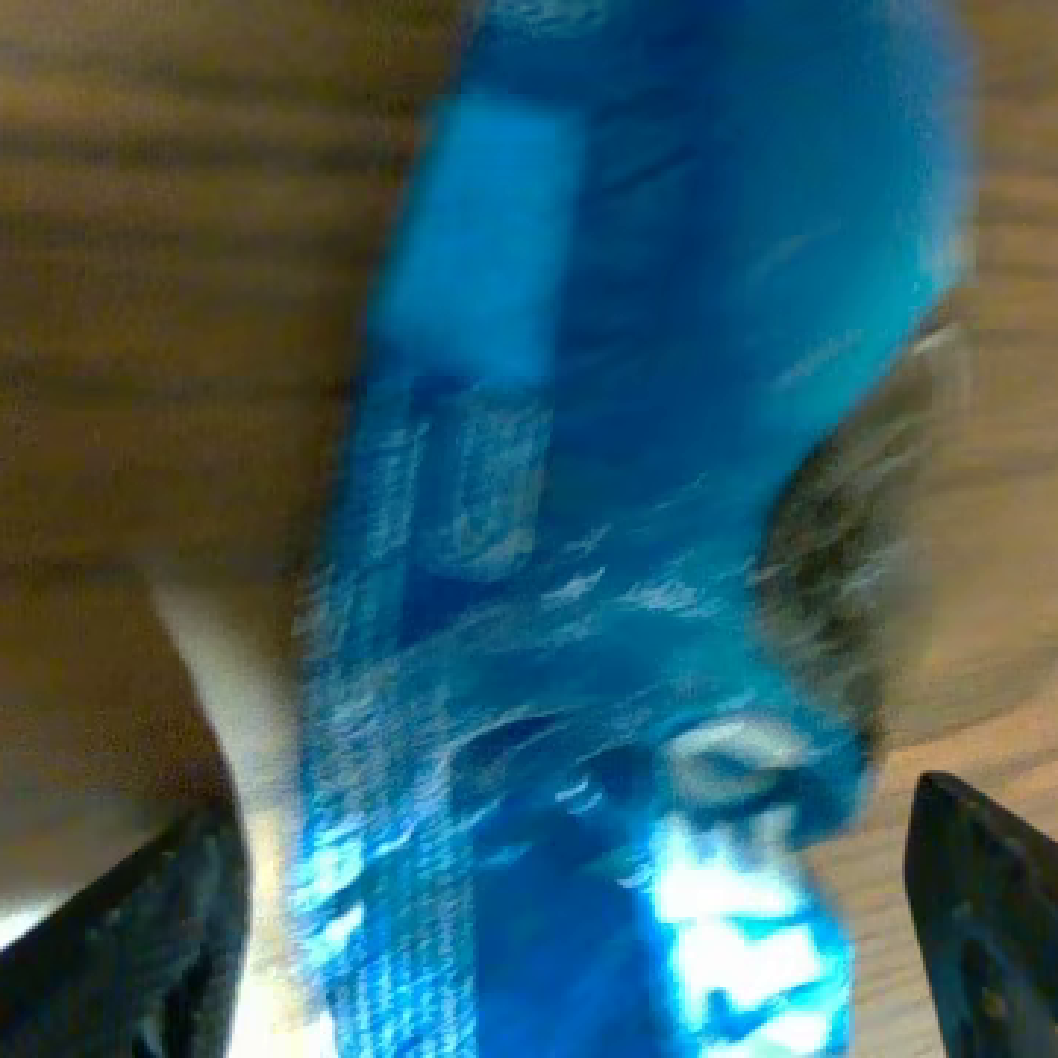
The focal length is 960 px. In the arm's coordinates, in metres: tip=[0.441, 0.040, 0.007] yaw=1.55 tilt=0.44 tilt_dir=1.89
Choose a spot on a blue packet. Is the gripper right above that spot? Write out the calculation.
Blue packet: at (518, 789)
Spot straight below the gripper: (545, 875)
Offset right in the image ≈ -0.002 m
Offset up in the image ≈ 0.010 m
Image right, in the arm's axes = (cos(yaw), sin(yaw)) = (cos(1.55), sin(1.55)) = (0.021, 1.000)
Image up, in the arm's axes = (-sin(yaw), cos(yaw)) = (-1.000, 0.021)
Move = offset right × image right + offset up × image up = -0.002 × (0.021, 1.000) + 0.010 × (-1.000, 0.021) = (-0.010, -0.002) m
New position = tip + move = (0.441, 0.040) + (-0.010, -0.002) = (0.431, 0.038) m
Distance to move = √((-0.010)² + (-0.002)²) = 0.010 m
Lined up (within 0.02 m)? 0.010 < 0.02, so yes
